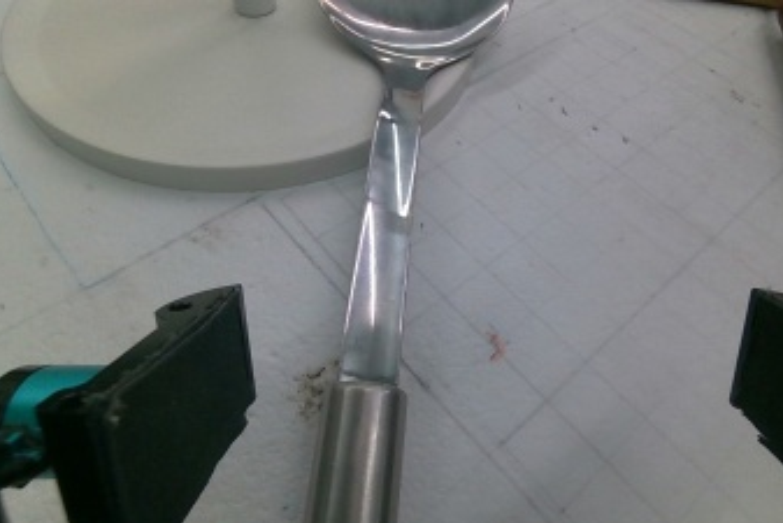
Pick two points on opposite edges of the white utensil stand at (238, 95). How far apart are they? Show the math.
True size ≈ 14.0 cm
Opposite edges: (17, 95), (379, 95)
Size in pixels = 379 - 17 = 362 px
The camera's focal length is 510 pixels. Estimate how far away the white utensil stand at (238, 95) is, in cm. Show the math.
Depth = focal length × true size / size in pixels = 510 × 14.0 / 362 = 19.7 cm
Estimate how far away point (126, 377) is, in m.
0.062
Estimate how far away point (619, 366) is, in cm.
16.5
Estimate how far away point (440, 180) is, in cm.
20.2
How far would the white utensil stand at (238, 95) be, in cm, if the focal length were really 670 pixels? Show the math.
Depth = focal length × true size / size in pixels = 670 × 14.0 / 362 = 25.9 cm
